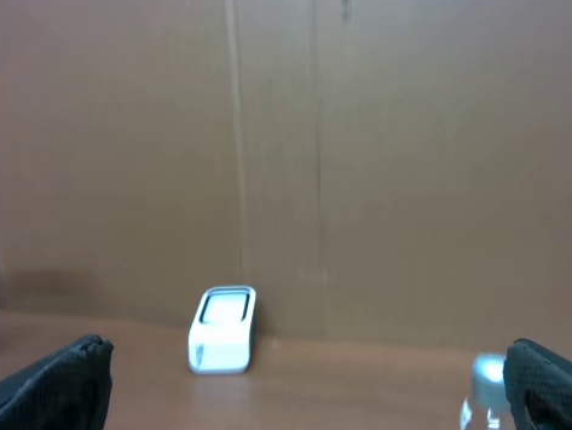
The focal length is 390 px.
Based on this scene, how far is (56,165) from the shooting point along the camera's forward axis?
0.839 meters

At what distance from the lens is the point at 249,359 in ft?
1.965

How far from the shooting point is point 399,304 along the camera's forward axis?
62.0 cm

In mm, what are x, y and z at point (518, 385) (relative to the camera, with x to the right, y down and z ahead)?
(53, 39, 85)

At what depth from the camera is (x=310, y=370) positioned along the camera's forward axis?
1.902 feet

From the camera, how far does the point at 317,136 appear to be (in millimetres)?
628

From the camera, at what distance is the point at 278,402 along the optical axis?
0.506m

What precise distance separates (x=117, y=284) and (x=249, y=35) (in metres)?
0.548

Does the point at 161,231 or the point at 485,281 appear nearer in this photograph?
the point at 485,281

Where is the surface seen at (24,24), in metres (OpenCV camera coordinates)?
(-0.515, -0.376, 0.810)

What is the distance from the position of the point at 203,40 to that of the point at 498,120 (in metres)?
0.491

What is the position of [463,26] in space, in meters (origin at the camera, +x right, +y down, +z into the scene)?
(0.250, -0.266, 0.528)

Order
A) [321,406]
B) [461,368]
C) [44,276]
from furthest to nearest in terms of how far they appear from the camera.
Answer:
[44,276], [461,368], [321,406]

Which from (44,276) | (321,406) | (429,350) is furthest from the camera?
(44,276)

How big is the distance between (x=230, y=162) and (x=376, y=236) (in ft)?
0.921

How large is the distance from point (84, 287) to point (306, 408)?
592mm

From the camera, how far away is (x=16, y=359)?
0.692m

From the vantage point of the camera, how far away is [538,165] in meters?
0.520

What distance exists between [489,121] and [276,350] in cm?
48.2

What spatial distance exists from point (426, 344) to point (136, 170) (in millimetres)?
606

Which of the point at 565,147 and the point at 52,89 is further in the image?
the point at 52,89

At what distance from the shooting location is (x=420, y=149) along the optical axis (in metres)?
0.574
